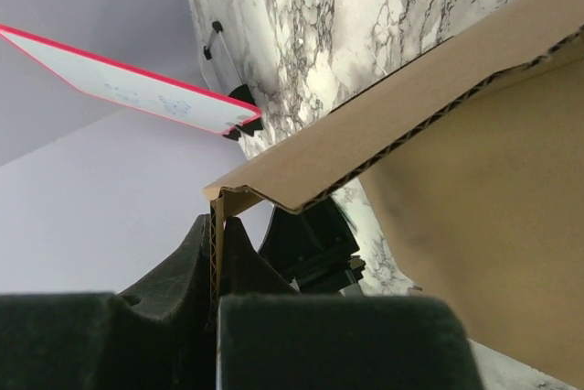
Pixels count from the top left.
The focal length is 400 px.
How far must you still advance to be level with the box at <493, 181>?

4.7 cm

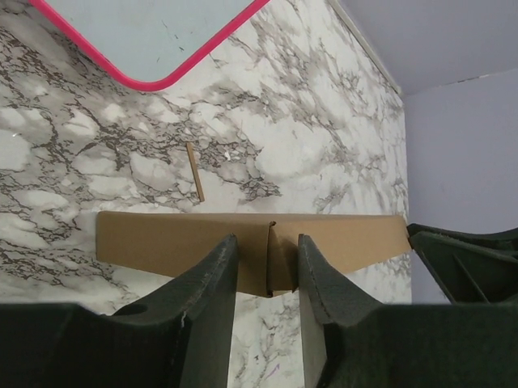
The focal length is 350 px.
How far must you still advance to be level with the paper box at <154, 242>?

2.0 cm

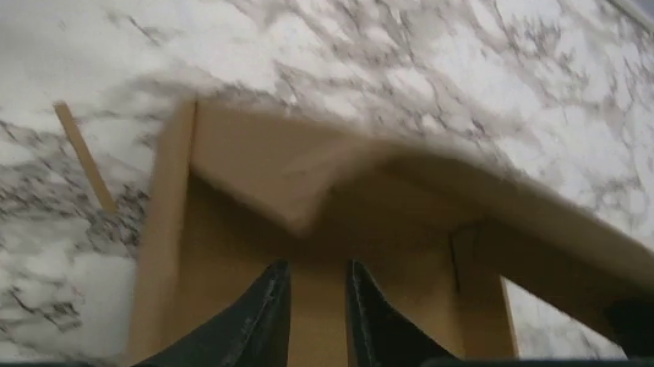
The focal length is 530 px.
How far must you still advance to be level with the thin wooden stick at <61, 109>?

8.9 cm

